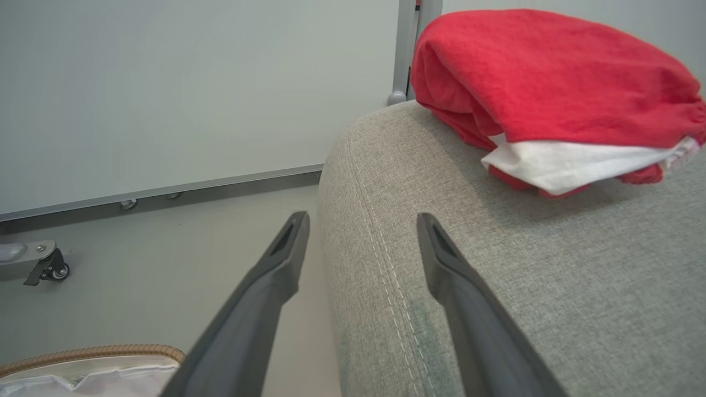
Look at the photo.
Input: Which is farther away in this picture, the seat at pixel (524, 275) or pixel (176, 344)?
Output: Pixel (176, 344)
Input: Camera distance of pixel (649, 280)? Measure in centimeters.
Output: 12cm
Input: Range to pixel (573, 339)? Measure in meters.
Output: 0.11m
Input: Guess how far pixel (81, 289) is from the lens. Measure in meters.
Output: 0.50m
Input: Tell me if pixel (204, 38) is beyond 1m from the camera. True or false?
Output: False
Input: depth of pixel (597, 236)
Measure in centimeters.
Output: 14cm
